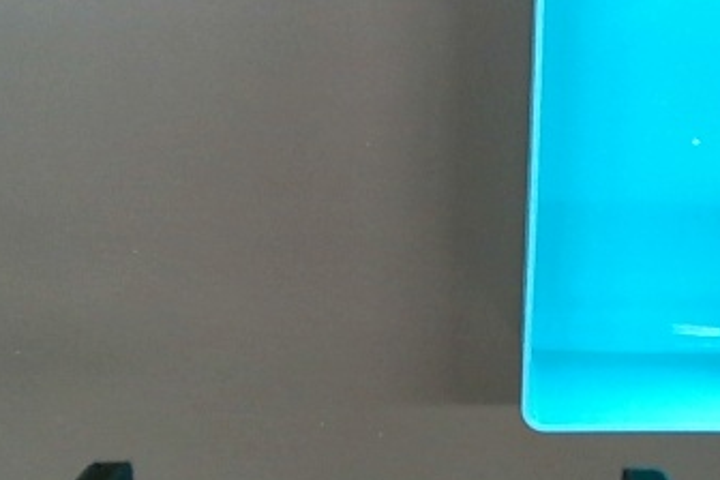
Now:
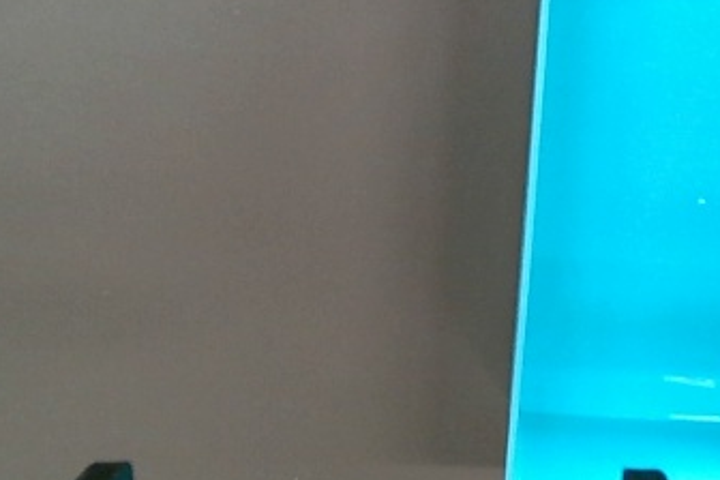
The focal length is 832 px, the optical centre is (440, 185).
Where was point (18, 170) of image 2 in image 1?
[47, 139]
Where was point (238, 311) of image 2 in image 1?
[262, 266]
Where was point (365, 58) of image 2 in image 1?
[373, 19]
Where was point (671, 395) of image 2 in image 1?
[675, 328]
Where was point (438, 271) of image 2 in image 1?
[449, 219]
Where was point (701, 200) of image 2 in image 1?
[696, 141]
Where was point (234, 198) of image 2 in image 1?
[254, 157]
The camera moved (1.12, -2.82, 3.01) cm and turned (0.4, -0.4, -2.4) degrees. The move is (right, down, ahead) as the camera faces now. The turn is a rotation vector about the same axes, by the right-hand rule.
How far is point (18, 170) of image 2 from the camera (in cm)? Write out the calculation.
In image 1: (47, 139)
Lens distortion: small
With the camera's turn undone = (47, 139) rotated by (-0.4, 0.4, 2.4) degrees = (56, 129)
Shift in y = 129 - 170 = -41 px
Pixels from centre = 129 - 185 = -56 px
Depth = (focal length * move down - pixels from centre * move ahead) / shift = (832 * (-2.82) - (-56) * 3.01) / (-41) = (-2346.24 - (-168.56)) / (-41) = -2177.68 / (-41) = 53.1 cm
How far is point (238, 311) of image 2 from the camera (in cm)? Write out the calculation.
In image 1: (262, 266)
Lens distortion: small
With the camera's turn undone = (262, 266) rotated by (-0.4, 0.4, 2.4) degrees = (265, 264)
Shift in y = 264 - 311 = -47 px
Pixels from centre = 264 - 185 = 79 px
Depth = (focal length * move down - pixels from centre * move ahead) / shift = (832 * (-2.82) - 79 * 3.01) / (-47) = (-2346.24 - 237.79) / (-47) = -2584.03 / (-47) = 55.0 cm
